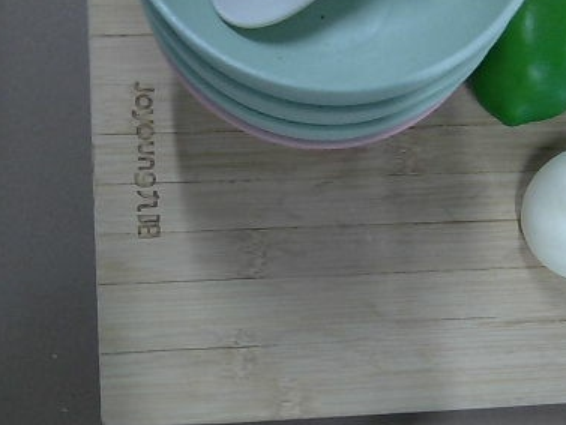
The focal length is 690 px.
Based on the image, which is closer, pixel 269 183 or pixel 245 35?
pixel 245 35

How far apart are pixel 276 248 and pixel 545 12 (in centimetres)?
14.7

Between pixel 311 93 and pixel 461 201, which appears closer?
pixel 311 93

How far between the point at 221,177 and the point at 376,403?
124mm

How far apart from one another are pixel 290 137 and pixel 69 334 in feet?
0.483

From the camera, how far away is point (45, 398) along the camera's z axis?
1.041ft

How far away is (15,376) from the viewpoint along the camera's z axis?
318 mm

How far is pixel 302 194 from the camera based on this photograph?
1.037 feet

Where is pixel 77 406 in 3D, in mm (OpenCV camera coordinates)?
(-95, 90, 317)

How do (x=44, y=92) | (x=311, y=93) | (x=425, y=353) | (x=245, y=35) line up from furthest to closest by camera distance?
1. (x=44, y=92)
2. (x=425, y=353)
3. (x=245, y=35)
4. (x=311, y=93)

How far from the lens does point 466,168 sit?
321 millimetres

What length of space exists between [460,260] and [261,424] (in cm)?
12.0

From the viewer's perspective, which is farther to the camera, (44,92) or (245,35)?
(44,92)

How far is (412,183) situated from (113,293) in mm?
144

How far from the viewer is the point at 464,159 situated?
32.1 cm

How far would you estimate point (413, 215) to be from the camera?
1.041ft

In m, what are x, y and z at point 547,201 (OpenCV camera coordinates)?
(0.113, -0.004, 0.297)

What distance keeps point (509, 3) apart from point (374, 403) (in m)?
0.179

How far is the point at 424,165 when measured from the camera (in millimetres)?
320

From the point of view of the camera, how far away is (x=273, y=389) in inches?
12.06

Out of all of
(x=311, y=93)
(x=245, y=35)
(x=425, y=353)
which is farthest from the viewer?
(x=425, y=353)

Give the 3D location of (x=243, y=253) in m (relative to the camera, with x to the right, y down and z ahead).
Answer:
(-0.018, 0.018, 0.312)

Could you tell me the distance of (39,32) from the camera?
0.337 m
